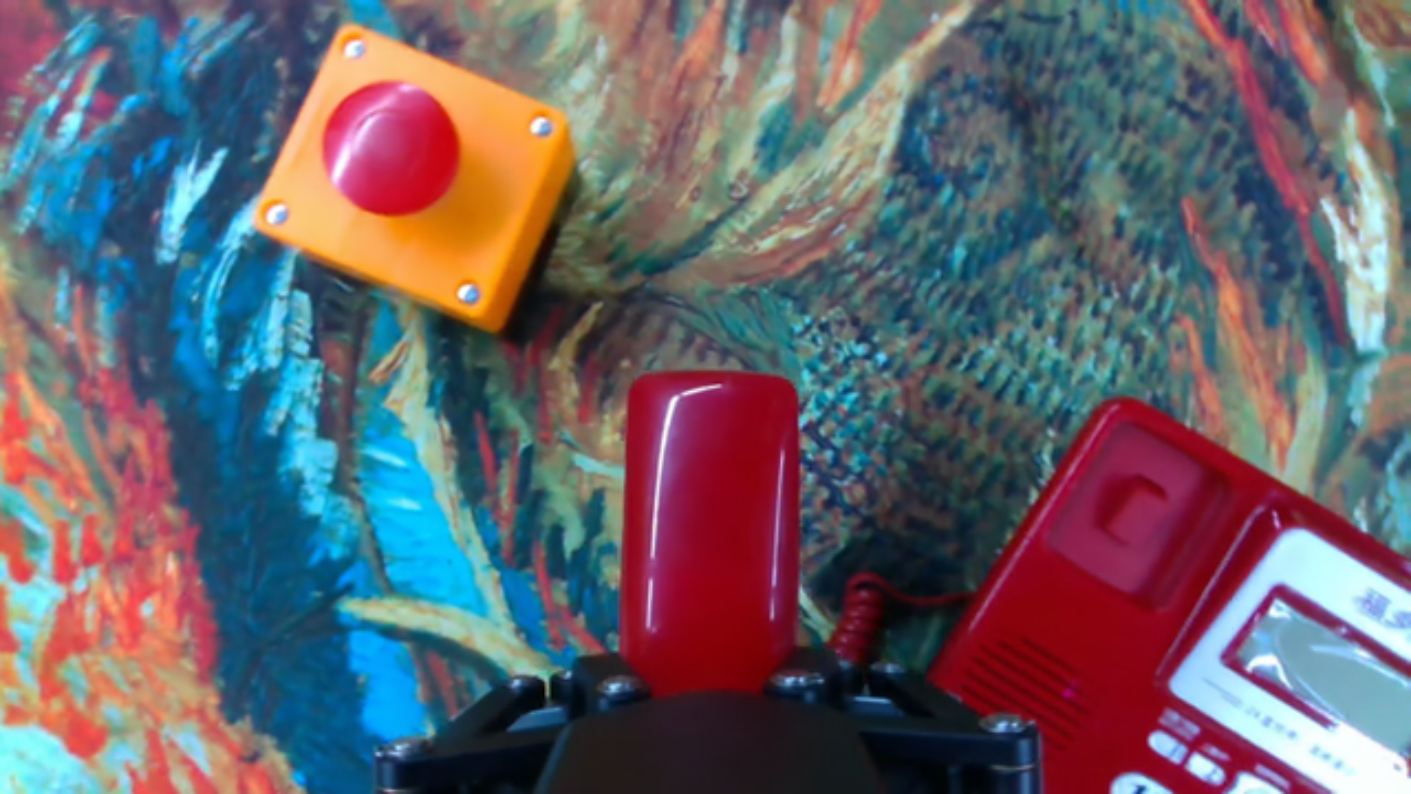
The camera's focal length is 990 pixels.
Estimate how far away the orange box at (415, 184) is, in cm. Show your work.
True span: about 7.2 cm
Edge pixels: (375, 280), (464, 71)
Span in the image = sqrt((464 - 375)^2 + (280 - 71)^2) = 227 px
Distance from the camera = focal length * true span / span in the image = 990 * 7.2 / 227 = 31.4 cm
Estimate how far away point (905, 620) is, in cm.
37.4
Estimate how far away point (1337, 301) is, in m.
0.389
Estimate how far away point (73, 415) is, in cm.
37.1
